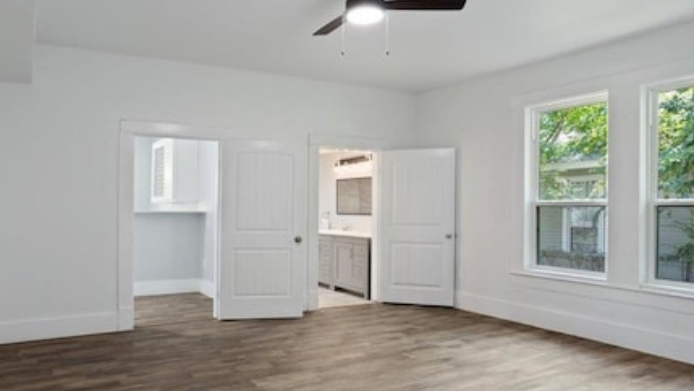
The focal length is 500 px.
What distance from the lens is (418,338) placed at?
187 inches

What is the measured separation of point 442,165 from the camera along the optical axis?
20.8ft

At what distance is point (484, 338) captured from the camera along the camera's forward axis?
15.9 feet

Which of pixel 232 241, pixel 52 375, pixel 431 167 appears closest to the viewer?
pixel 52 375

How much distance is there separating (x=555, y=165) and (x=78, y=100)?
4.82m

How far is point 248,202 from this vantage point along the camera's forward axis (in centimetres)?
542

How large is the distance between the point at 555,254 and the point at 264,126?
3.39 metres

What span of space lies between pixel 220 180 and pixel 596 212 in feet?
12.3

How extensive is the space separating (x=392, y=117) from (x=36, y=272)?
4.51 metres

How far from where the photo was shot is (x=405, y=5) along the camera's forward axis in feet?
11.1

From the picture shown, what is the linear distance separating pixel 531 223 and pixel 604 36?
1.95 metres

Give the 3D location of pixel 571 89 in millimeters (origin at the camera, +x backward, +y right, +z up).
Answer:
(-5243, 2162, 1027)

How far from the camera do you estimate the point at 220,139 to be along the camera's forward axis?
5.30 metres

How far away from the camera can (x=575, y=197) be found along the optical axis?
5.32 metres

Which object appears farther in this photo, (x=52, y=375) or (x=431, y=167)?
(x=431, y=167)

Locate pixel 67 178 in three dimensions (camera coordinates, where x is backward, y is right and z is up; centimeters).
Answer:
(-442, -263, 16)

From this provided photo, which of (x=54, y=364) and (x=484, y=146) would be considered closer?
(x=54, y=364)

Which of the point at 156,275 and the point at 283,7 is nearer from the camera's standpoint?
the point at 283,7

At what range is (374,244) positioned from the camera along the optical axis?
6609 millimetres

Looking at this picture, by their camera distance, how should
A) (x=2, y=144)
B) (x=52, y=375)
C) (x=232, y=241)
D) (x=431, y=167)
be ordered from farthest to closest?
(x=431, y=167) → (x=232, y=241) → (x=2, y=144) → (x=52, y=375)

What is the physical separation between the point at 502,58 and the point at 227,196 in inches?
125

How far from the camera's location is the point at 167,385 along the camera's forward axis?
10.7 feet

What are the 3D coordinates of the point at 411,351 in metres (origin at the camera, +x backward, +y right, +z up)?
(-4.31, 0.53, -1.33)
